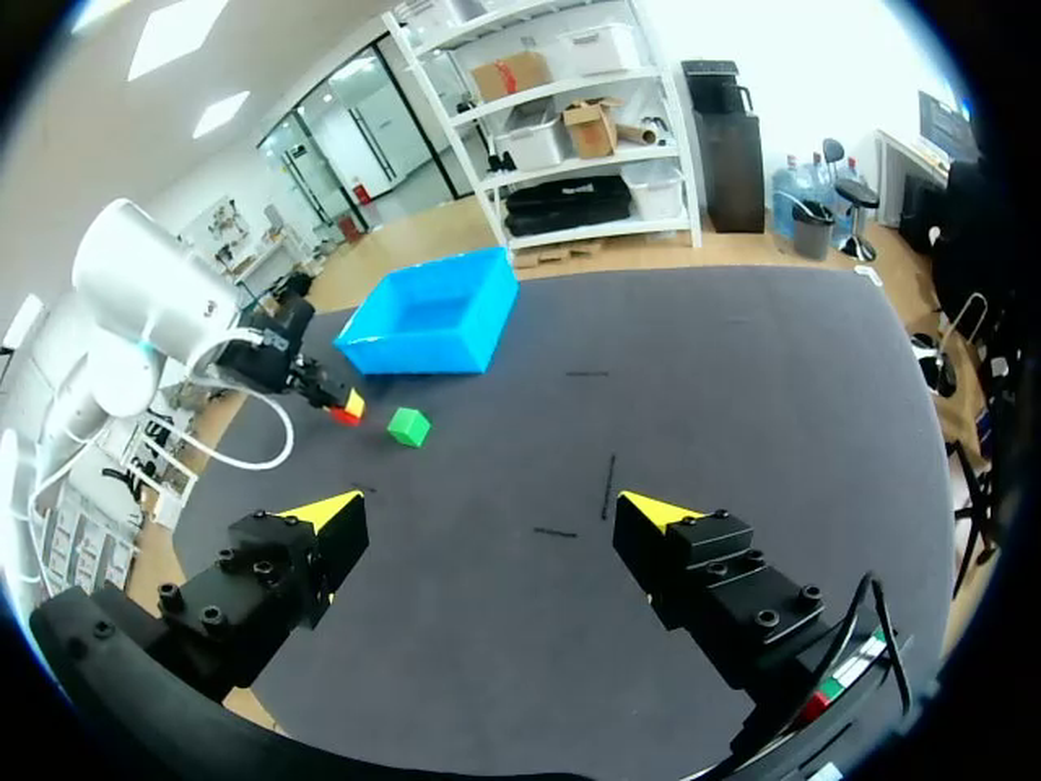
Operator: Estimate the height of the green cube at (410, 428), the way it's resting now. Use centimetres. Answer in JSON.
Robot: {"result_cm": 2.8}
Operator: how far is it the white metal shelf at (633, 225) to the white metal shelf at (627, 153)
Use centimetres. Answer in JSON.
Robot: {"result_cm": 41.0}
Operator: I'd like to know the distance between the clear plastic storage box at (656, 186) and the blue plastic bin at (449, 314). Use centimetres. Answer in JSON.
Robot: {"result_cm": 147.0}
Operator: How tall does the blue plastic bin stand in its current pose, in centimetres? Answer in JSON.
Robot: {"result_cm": 7.4}
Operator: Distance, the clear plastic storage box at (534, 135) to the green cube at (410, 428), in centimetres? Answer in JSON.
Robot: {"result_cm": 153.9}
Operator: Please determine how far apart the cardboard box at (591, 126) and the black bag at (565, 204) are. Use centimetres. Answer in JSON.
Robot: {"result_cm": 52.5}
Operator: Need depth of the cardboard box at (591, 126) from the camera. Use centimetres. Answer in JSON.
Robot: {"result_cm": 118.9}
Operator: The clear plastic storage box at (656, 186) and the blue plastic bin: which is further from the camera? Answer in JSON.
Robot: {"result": "clear plastic storage box"}
